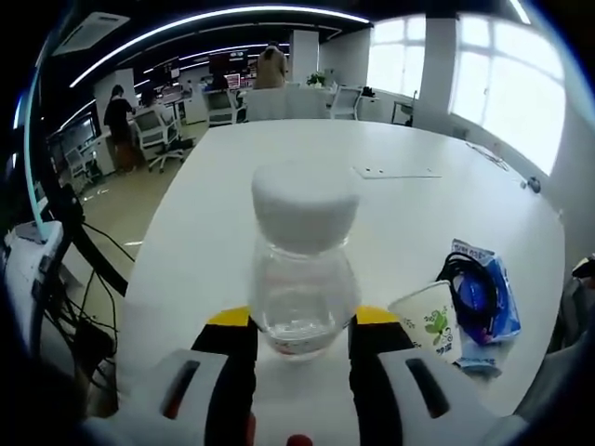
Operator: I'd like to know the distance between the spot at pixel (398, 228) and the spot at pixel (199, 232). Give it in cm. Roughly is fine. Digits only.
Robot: 32
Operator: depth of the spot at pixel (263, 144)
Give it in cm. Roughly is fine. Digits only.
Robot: 56
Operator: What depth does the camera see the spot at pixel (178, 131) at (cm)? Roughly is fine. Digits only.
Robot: 218
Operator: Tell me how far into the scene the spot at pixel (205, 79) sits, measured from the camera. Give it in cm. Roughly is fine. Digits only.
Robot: 368
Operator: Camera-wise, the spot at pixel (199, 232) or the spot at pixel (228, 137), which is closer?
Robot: spot at pixel (199, 232)
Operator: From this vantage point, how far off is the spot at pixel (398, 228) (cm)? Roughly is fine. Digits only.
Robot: 30
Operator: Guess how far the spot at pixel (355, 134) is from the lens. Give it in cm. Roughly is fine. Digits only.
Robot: 70
